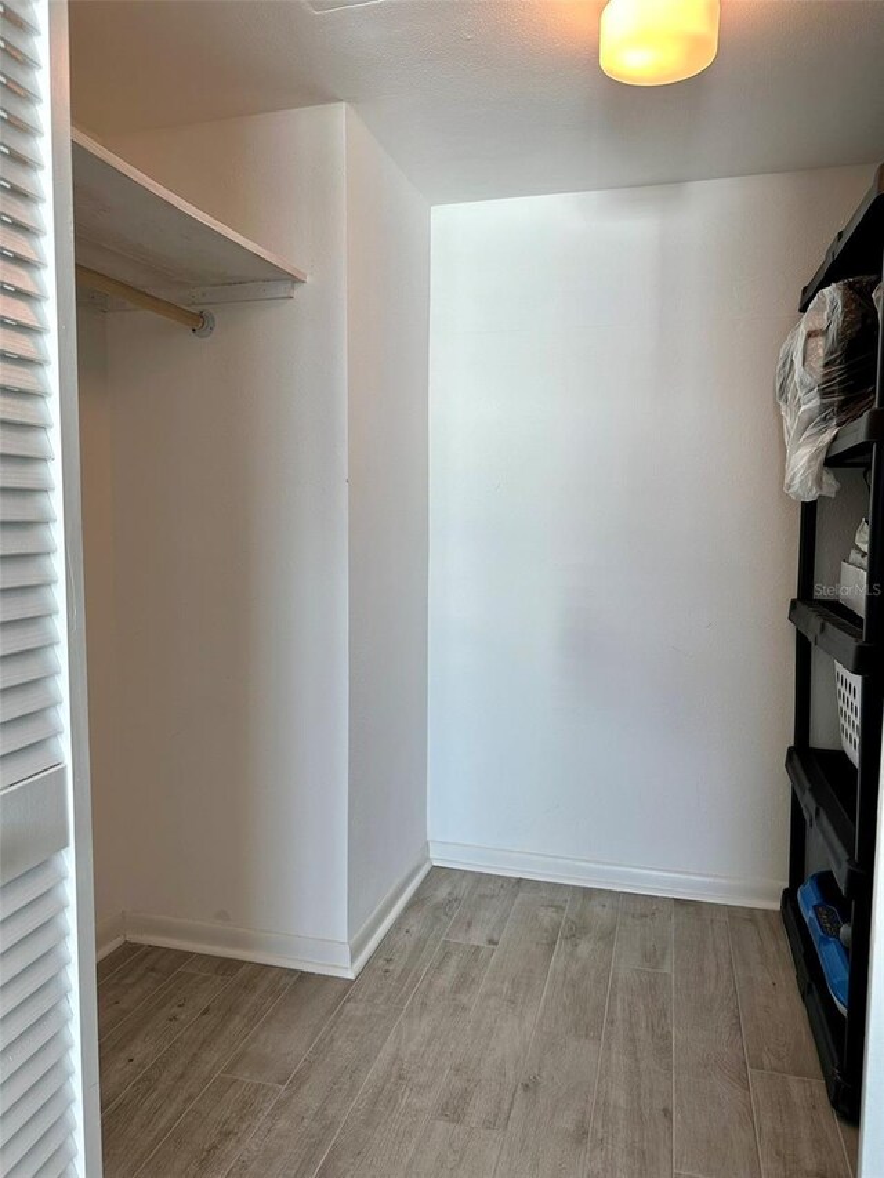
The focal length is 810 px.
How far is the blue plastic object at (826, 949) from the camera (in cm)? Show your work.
Edge pixels: (802, 883), (847, 1014)
Real size ≈ 33.6 cm
Apparent size = sqrt((847 - 802)^2 + (1014 - 883)^2) = 139 px
Depth = focal length * real size / apparent size = 810 * 33.6 / 139 = 195.8 cm
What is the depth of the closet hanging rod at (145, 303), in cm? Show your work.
Edge pixels: (75, 273), (214, 328)
Real size ≈ 35.4 cm
Apparent size = sqrt((214 - 75)^2 + (328 - 273)^2) = 149 px
Depth = focal length * real size / apparent size = 810 * 35.4 / 149 = 192.4 cm
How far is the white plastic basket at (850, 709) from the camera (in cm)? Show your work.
Edge pixels: (847, 669), (853, 765)
Real size ≈ 23.7 cm
Apparent size = sqrt((853 - 847)^2 + (765 - 669)^2) = 96 px
Depth = focal length * real size / apparent size = 810 * 23.7 / 96 = 200.0 cm
